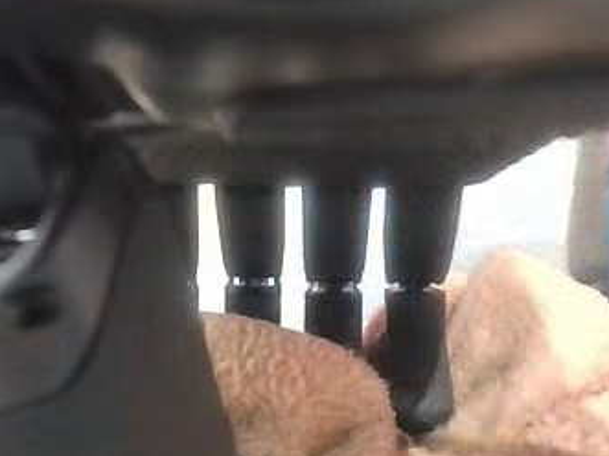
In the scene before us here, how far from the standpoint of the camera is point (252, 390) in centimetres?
7.5

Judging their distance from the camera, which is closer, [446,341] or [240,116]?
[240,116]

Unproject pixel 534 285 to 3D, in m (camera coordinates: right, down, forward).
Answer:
(0.041, 0.011, 0.101)

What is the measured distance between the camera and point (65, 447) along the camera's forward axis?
56mm

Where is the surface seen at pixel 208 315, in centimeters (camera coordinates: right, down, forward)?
(-1.4, 1.2, 7.8)

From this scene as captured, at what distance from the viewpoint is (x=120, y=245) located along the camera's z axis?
0.057m

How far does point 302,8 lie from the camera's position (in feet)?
0.174

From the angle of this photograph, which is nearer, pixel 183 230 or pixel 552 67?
pixel 552 67

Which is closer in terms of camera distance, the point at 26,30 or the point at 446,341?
the point at 26,30

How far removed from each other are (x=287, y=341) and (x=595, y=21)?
0.049 meters

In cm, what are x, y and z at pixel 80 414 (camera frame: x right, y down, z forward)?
(-2.4, 1.9, 5.6)

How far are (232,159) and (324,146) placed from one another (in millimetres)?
13

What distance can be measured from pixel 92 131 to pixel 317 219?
0.058 meters

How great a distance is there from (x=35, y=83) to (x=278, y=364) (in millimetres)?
44

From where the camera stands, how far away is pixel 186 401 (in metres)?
0.066

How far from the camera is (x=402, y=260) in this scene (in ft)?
0.356

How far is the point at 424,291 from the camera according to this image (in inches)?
4.27

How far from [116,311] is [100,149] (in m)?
0.016

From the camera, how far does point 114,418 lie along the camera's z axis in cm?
5.8

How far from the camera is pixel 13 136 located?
55mm
